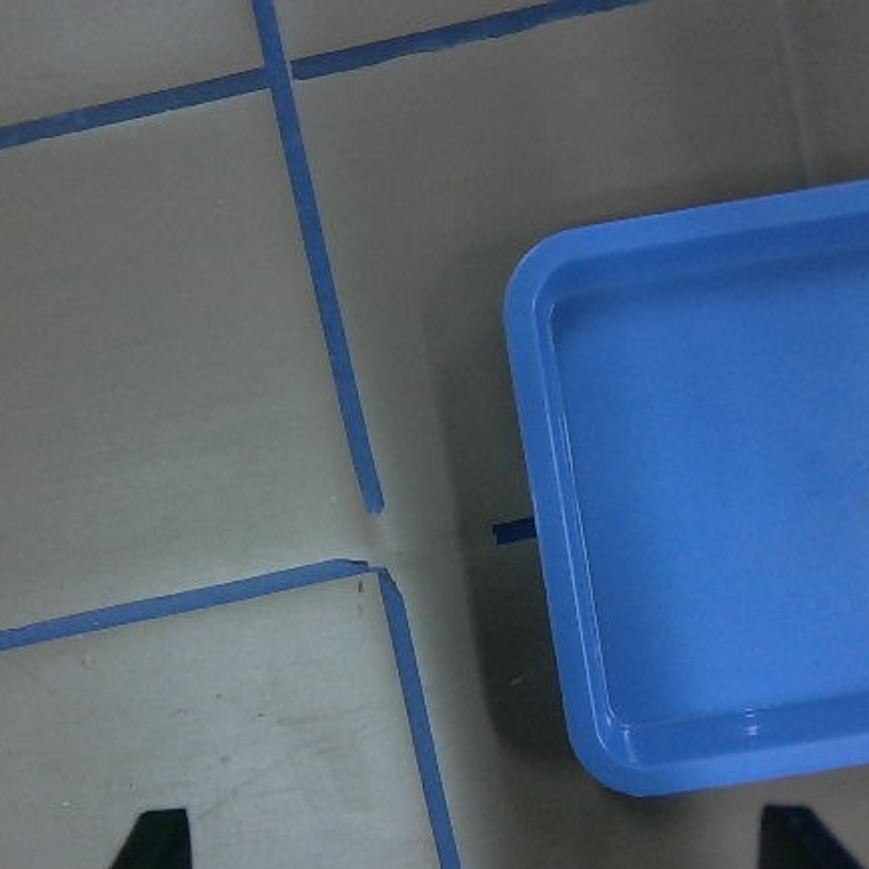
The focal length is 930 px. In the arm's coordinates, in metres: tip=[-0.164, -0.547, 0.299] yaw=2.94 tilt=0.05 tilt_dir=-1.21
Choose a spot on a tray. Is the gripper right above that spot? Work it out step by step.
Tray: at (777, 391)
Going straight down, the gripper lands at: (448, 557)
Gap right in the picture: about 0.161 m
Gap up in the picture: about 0.081 m
Picture right, in the arm's axes = (cos(yaw), sin(yaw)) = (cos(2.94), sin(2.94)) = (-0.980, 0.200)
Picture up, in the arm's axes = (-sin(yaw), cos(yaw)) = (-0.200, -0.980)
Move = gap right * picture right + gap up * picture up = 0.161 * (-0.980, 0.200) + 0.081 * (-0.200, -0.980) = (-0.174, -0.047) m
Goal = tip + move = (-0.164, -0.547) + (-0.174, -0.047) = (-0.338, -0.594) m
Distance to move = sqrt((-0.174)^2 + (-0.047)^2) = 0.180 m
Lined up (within 0.02 m)? 0.180 >= 0.02, so no
